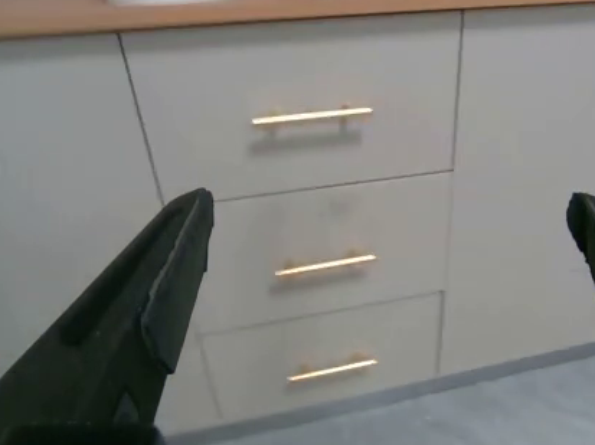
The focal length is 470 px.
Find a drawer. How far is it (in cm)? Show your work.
Position in the image: (228, 75)
Edge pixels: (142, 118), (454, 97)
Apparent size = sqrt((454 - 142)^2 + (118 - 97)^2) = 313 px
Real size ≈ 38.8 cm
Depth = focal length * real size / apparent size = 470 * 38.8 / 313 = 58.3 cm
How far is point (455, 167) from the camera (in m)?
0.68
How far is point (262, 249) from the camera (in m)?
0.67
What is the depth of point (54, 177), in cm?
55.3
